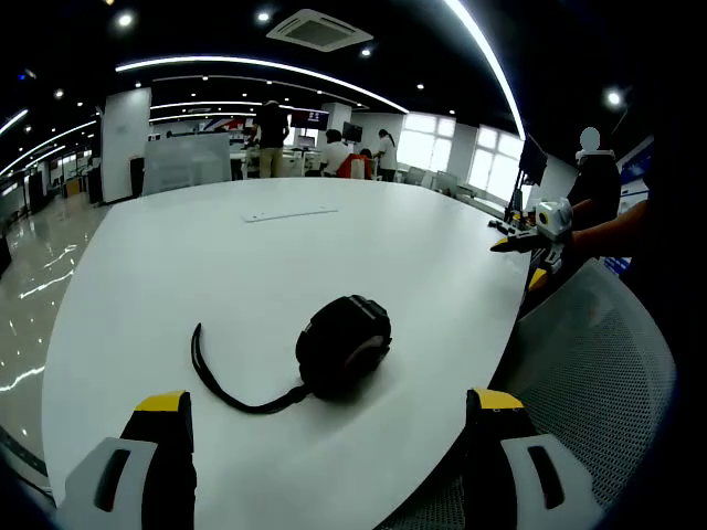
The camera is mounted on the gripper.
1. Find the depth of point (160, 184). Round it.
0.84 m
2. Give me the depth of point (158, 166). Round it.
0.80 m
3. distance camera point (538, 336)
Round it.
0.28 m
4. Let me know the depth of point (483, 372). Round it.
0.24 m
5. What's nearer the camera in this picture, point (194, 179) or point (149, 317)?
Point (149, 317)
